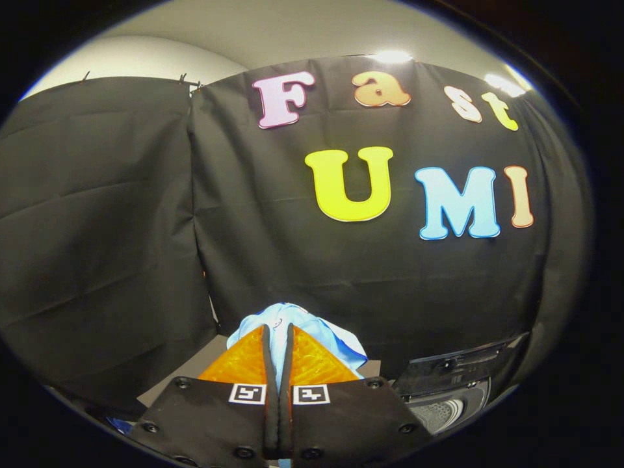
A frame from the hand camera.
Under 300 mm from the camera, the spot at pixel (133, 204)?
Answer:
no
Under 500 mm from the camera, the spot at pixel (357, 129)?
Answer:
no
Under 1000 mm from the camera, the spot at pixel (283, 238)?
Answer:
yes
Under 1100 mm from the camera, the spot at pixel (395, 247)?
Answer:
yes
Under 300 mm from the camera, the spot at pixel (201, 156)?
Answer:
no
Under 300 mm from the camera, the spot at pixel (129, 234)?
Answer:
no
